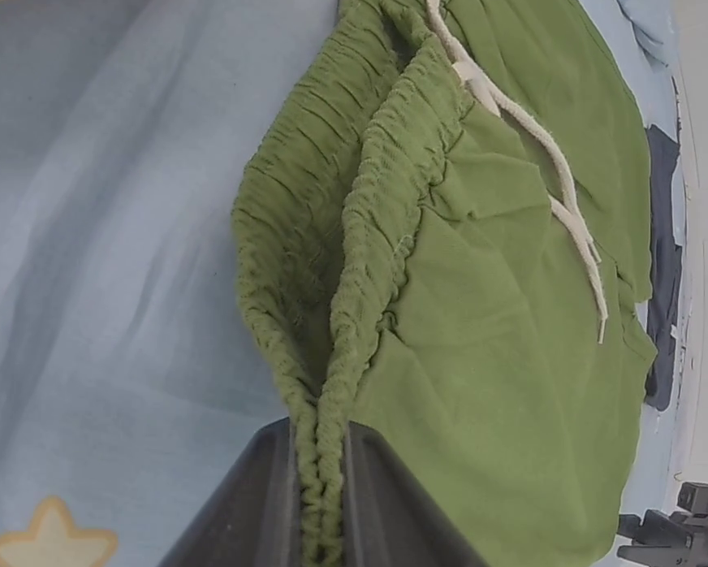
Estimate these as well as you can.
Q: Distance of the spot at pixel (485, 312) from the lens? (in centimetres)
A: 13.8 cm.
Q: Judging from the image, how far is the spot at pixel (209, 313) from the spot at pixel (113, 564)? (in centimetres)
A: 7.8 cm.
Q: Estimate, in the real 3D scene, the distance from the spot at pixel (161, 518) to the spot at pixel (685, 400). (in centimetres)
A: 103.6 cm.
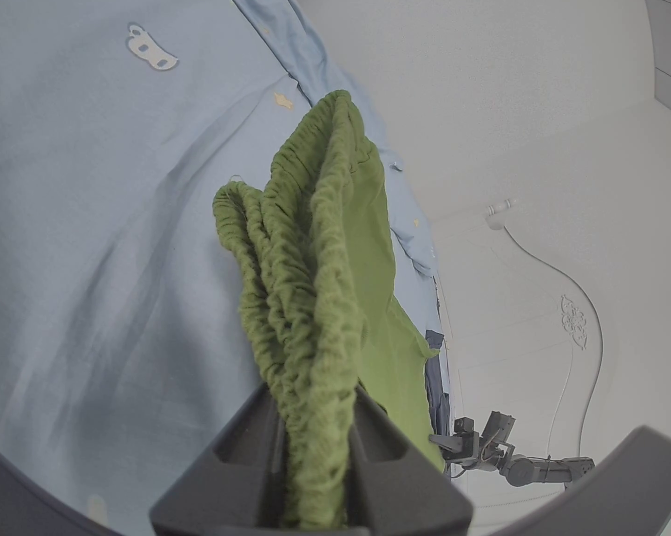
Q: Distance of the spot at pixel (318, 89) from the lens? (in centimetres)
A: 36.4 cm.
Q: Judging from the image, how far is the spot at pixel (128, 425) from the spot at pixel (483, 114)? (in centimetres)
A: 184.3 cm.
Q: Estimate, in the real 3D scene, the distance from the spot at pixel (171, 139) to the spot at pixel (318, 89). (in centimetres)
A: 36.2 cm.
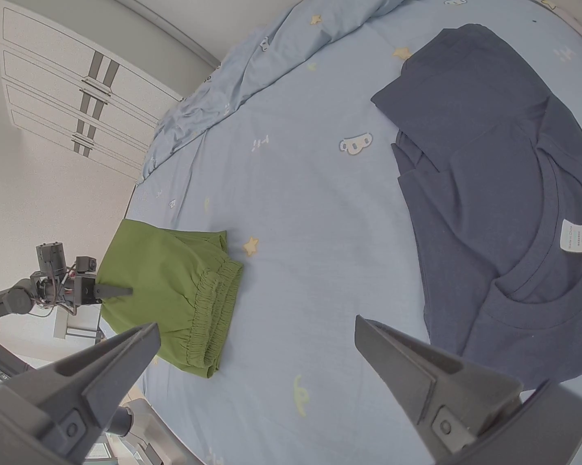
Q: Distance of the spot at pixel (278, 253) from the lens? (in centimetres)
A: 32.2 cm.
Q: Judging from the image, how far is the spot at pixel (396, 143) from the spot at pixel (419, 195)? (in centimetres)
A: 8.2 cm.
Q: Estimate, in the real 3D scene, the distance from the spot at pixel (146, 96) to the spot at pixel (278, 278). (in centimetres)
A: 151.8 cm.
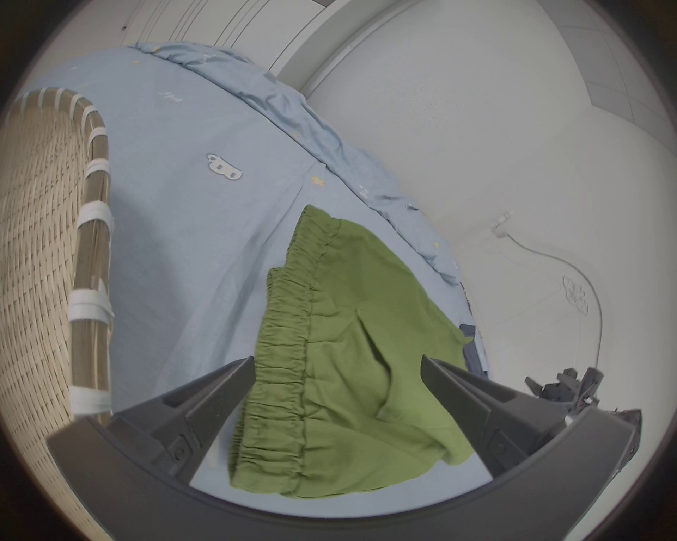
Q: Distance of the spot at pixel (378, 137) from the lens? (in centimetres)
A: 116.5 cm.
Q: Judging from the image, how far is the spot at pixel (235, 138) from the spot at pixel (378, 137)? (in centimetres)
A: 131.8 cm.
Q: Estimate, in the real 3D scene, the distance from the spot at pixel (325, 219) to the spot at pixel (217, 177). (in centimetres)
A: 13.5 cm.
